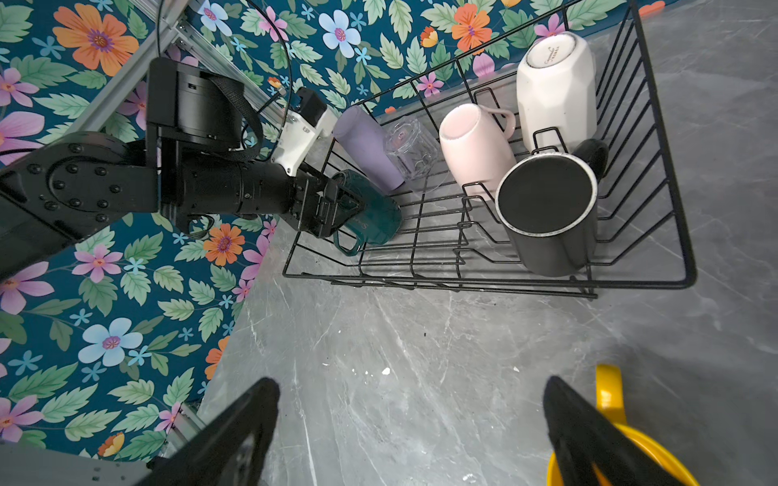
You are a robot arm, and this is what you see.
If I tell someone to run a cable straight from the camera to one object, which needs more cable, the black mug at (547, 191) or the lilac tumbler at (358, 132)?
the lilac tumbler
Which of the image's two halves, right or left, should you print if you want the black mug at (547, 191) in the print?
right
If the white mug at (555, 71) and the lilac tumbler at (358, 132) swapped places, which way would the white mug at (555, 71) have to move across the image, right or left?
left
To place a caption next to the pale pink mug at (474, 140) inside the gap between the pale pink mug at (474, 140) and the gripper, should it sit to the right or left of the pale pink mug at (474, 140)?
left
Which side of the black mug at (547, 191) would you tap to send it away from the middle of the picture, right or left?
left
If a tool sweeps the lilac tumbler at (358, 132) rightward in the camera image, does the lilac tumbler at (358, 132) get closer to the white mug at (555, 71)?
yes
